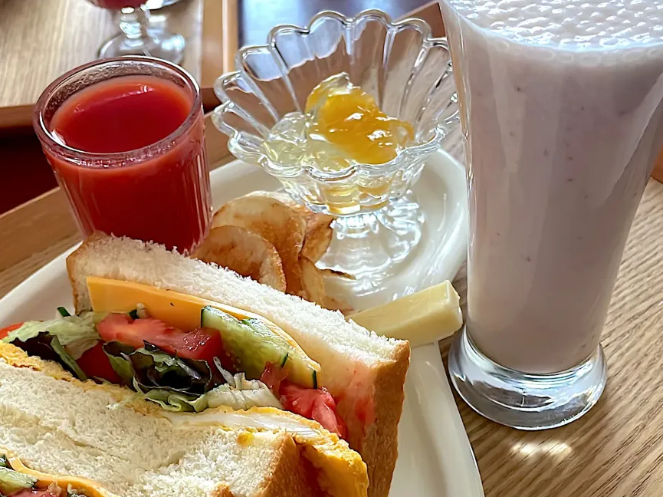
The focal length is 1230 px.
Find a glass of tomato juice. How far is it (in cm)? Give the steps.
Pixel: (130, 149)
Opposite edges: (78, 67), (192, 250)
Apparent span = sqrt((192 - 78)^2 + (250 - 67)^2) = 216 px
Actual span: about 7.9 cm
Depth = focal length * actual span / apparent span = 1230 * 7.9 / 216 = 45.0 cm
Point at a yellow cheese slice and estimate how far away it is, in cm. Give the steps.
Pixel: (163, 304)
Opposite edges: (88, 288), (306, 356)
Apparent span = sqrt((306 - 88)^2 + (356 - 288)^2) = 228 px
Actual span: about 7.5 cm
Depth = focal length * actual span / apparent span = 1230 * 7.5 / 228 = 40.5 cm
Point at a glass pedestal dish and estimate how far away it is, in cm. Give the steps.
Pixel: (397, 95)
Opposite edges: (314, 19), (392, 274)
Apparent span = sqrt((392 - 314)^2 + (274 - 19)^2) = 267 px
Actual span: about 11.2 cm
Depth = focal length * actual span / apparent span = 1230 * 11.2 / 267 = 51.6 cm
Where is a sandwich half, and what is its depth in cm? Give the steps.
Pixel: (311, 351)
Opposite edges: (88, 238), (396, 427)
Apparent span = sqrt((396 - 88)^2 + (427 - 238)^2) = 361 px
Actual span: about 11.7 cm
Depth = focal length * actual span / apparent span = 1230 * 11.7 / 361 = 39.9 cm
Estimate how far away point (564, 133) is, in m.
0.362
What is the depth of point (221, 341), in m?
0.397
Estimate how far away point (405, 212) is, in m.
0.517
